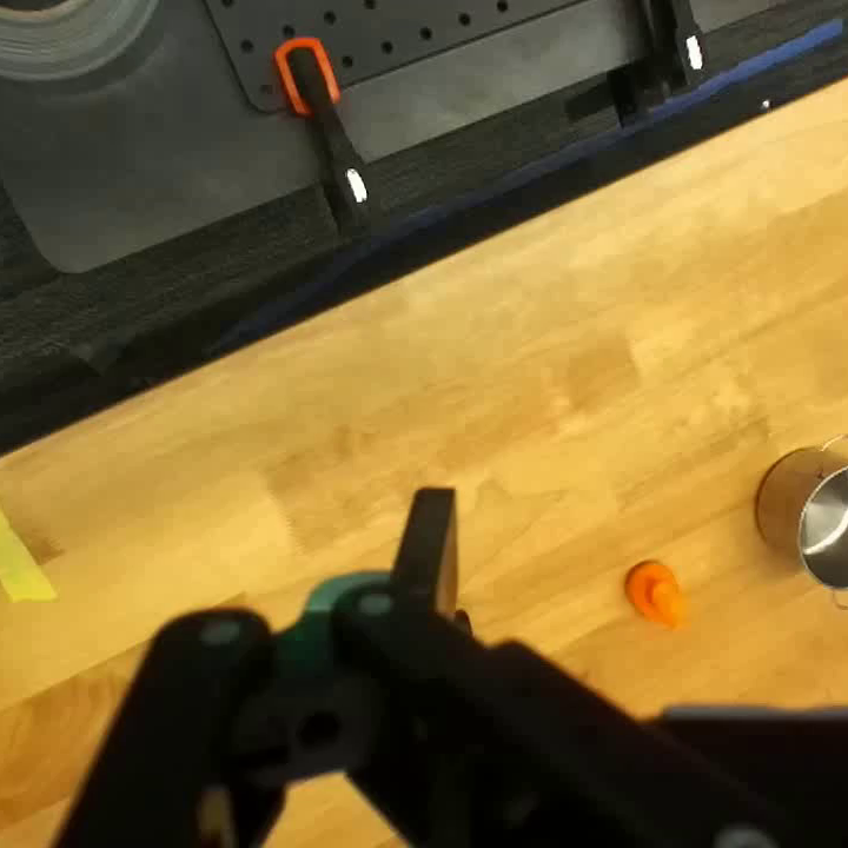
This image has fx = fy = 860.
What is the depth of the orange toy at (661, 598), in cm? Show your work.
Physical span ≈ 5.3 cm
Opposite edges: (632, 569), (682, 619)
Apparent span = √((682 − 632)² + (619 − 569)²) = 71 px
Depth = focal length × physical span ÷ apparent span = 860 × 5.3 ÷ 71 = 64.2 cm
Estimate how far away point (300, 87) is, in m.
0.549
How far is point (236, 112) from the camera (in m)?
0.555
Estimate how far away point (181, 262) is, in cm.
125.5
